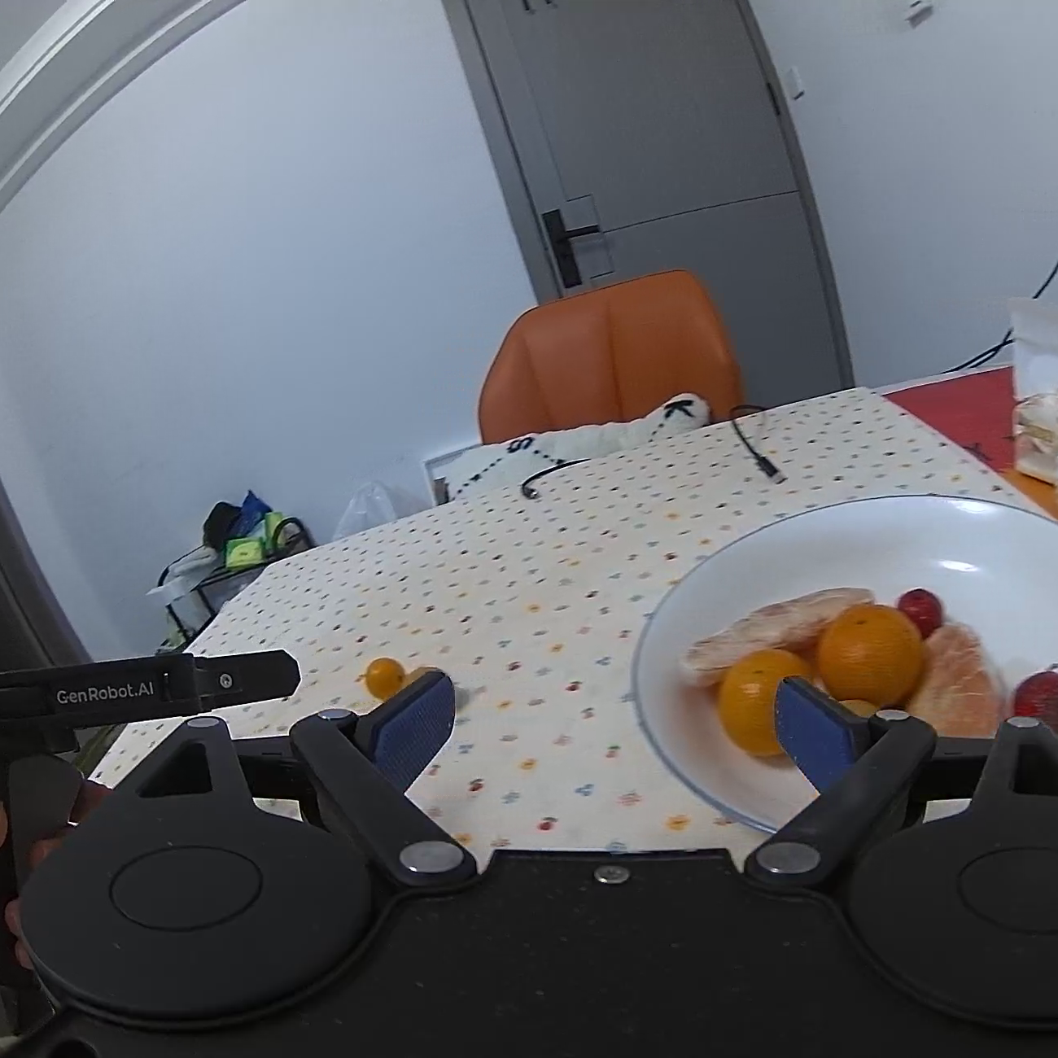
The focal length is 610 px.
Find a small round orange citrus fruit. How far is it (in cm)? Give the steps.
Location: (745, 699)
Edge pixels: (740, 748), (777, 650)
Span in pixels = √((777 − 740)² + (748 − 650)²) = 105 px
Real span ≈ 3.8 cm
Distance = focal length × real span / span in pixels = 610 × 3.8 / 105 = 22.1 cm
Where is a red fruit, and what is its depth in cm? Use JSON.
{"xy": [1043, 696], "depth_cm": 16.3}
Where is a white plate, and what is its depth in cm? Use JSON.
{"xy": [1043, 601], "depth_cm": 21.0}
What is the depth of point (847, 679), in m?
0.201
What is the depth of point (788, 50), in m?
1.235
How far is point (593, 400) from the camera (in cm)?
103.1
